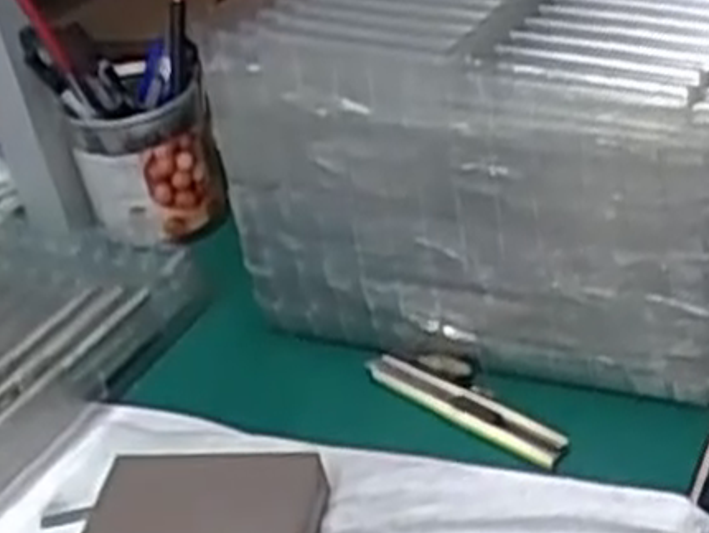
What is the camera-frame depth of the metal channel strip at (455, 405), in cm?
65.2
